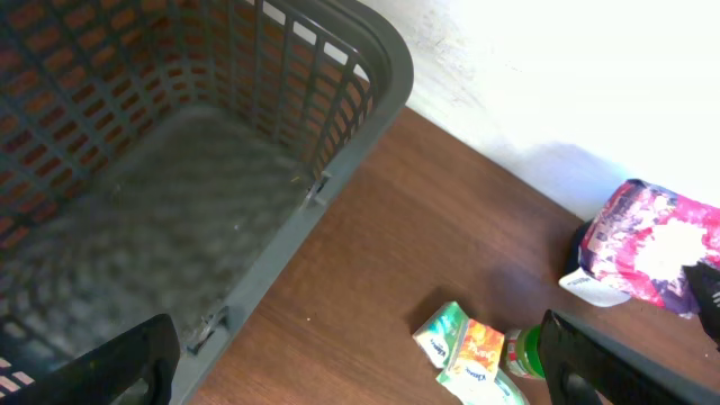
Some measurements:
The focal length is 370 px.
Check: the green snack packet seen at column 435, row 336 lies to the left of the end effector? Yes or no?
No
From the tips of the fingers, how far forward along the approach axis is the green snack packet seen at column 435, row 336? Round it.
Roughly 11 in
